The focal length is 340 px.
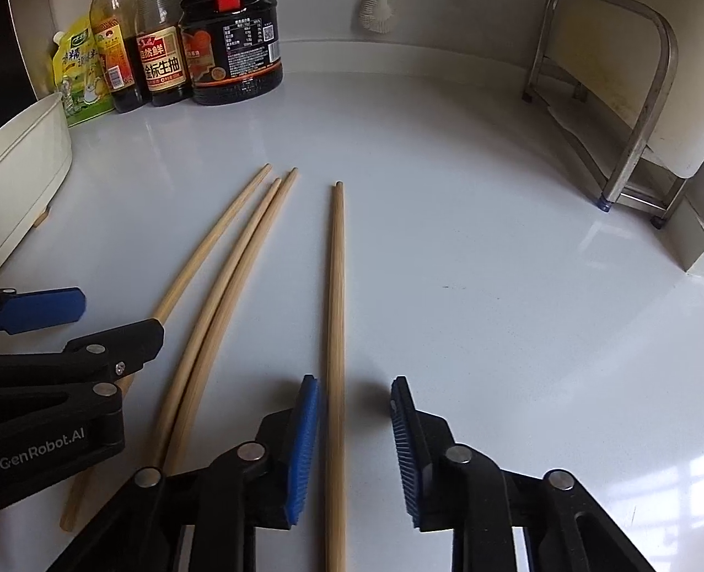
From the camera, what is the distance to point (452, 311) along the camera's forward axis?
15.0cm

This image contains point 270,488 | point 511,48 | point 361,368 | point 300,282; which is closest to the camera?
point 270,488

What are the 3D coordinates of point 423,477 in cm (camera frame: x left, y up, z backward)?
(-1.7, -4.4, -6.9)

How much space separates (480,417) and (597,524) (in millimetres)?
76

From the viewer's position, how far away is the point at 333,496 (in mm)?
101

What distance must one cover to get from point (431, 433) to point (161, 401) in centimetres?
10.8

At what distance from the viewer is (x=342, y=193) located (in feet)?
0.636

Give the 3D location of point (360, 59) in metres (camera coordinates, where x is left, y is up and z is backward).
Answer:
(-0.009, 0.265, -0.333)

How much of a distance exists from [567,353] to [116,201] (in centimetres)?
30.3

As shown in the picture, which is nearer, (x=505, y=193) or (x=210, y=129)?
(x=505, y=193)

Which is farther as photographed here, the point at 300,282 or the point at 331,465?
the point at 300,282

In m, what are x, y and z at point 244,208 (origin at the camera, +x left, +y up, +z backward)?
(0.063, 0.047, -0.191)

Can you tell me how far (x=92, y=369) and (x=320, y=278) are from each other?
0.107m

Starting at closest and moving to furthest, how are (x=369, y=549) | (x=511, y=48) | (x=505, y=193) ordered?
(x=369, y=549)
(x=505, y=193)
(x=511, y=48)

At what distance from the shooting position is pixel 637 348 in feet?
0.449

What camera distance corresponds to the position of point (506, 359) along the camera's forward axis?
0.135m

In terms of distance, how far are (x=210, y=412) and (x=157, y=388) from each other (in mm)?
29

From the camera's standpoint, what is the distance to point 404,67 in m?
0.335

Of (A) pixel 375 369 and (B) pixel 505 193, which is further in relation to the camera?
(B) pixel 505 193

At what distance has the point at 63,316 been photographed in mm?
129

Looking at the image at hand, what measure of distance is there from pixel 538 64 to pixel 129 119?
0.482 meters

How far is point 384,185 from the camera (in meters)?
0.204

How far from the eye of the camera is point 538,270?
0.167m
